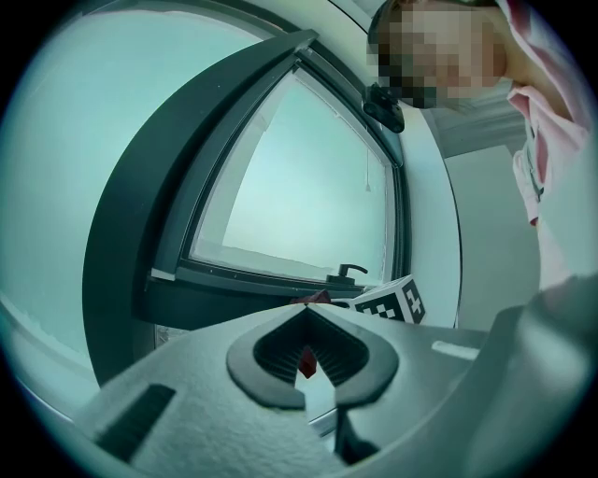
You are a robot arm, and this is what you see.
Question: Estimate how far point <401, 274> lies from point <252, 205> in the physical scene. Roughly is fine.
Answer: 71 cm.

Question: what depth is point <177, 242> at
Roughly is fine.
Answer: 15 cm.

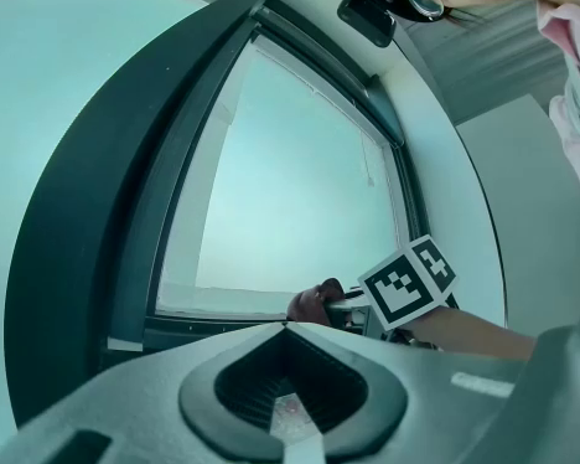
Question: Estimate how far point <243, 119> lies from point <371, 297> in the physical scene. Roughly is fine.
Answer: 40 cm.

Question: what depth is point <331, 246> at
Roughly is fine.
Answer: 44 cm.

